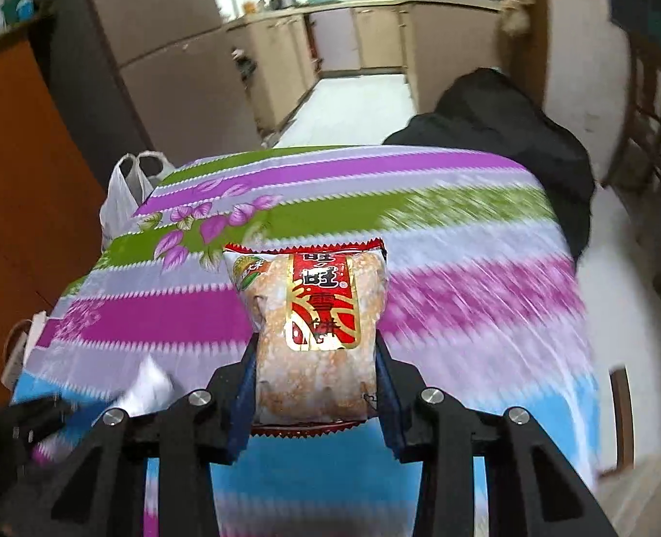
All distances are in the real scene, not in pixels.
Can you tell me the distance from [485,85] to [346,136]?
33.40 inches

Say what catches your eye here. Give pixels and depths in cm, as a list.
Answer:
- snack packet (314, 332): 10.0 cm

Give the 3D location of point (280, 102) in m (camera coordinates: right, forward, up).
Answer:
(-0.304, 1.630, 1.037)

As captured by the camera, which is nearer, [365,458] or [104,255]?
[365,458]

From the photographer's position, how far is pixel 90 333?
257 millimetres

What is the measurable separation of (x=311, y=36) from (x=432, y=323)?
3034mm

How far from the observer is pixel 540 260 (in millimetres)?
234

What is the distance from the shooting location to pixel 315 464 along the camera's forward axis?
0.163m

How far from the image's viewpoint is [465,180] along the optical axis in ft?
1.061

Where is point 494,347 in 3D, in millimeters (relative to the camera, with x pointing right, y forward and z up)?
(124, 194, -59)

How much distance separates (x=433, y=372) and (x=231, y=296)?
18.4 cm

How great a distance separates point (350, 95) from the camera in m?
2.080

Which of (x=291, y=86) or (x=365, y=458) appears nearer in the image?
(x=365, y=458)

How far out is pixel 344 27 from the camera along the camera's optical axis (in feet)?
6.891

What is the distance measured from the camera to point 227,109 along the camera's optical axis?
1.000 meters

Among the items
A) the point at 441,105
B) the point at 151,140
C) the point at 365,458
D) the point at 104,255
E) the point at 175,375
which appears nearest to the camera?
the point at 365,458

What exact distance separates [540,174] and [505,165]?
665mm

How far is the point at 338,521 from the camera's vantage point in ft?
0.442
